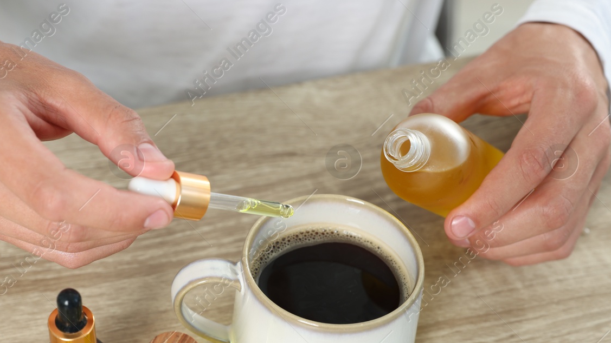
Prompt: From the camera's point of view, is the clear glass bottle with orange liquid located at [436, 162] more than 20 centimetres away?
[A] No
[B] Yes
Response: [B]

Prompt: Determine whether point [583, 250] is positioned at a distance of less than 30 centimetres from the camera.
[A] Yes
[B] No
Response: [B]

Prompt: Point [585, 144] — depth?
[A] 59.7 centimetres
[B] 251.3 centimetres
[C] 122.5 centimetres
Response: [A]

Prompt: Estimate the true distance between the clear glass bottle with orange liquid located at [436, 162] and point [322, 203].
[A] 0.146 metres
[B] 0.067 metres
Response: [B]

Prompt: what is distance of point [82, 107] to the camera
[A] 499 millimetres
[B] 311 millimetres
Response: [A]

